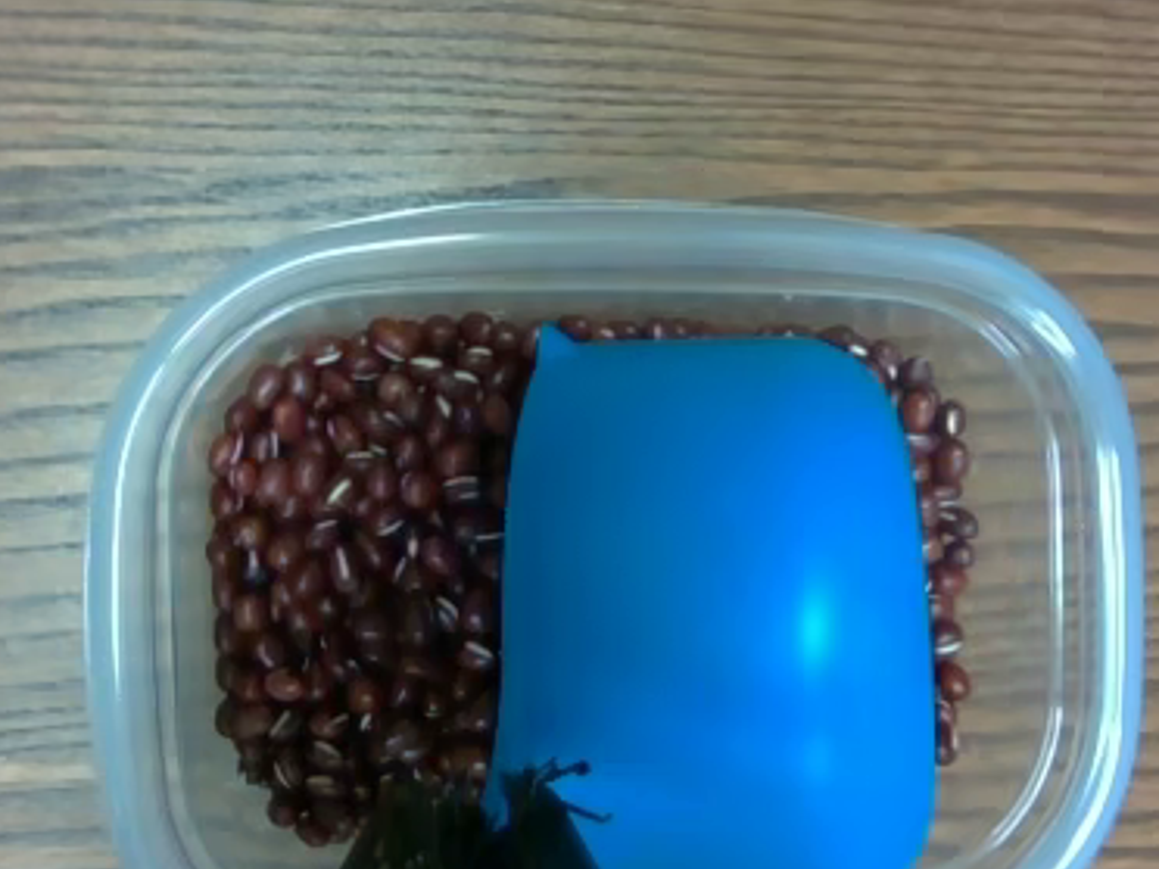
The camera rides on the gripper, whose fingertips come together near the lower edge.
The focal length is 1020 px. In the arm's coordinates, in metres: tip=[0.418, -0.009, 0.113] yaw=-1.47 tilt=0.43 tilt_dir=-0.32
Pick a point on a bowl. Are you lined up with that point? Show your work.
Bowl: at (528, 263)
Going straight down, the gripper lands at: (415, 661)
Gap right in the image ≈ 0.014 m
Gap up in the image ≈ 0.063 m
Image right, in the arm's axes = (cos(yaw), sin(yaw)) = (cos(-1.47), sin(-1.47)) = (0.101, -0.995)
Image up, in the arm's axes = (-sin(yaw), cos(yaw)) = (0.995, 0.101)
Move = gap right · image right + gap up · image up = 0.014 · (0.101, -0.995) + 0.063 · (0.995, 0.101) = (0.064, -0.008) m
New position = tip + move = (0.418, -0.009) + (0.064, -0.008) = (0.482, -0.017) m
Distance to move = √(0.064² + (-0.008)²) = 0.064 m
Lined up (within 0.02 m)? 0.064 ≥ 0.02, so no
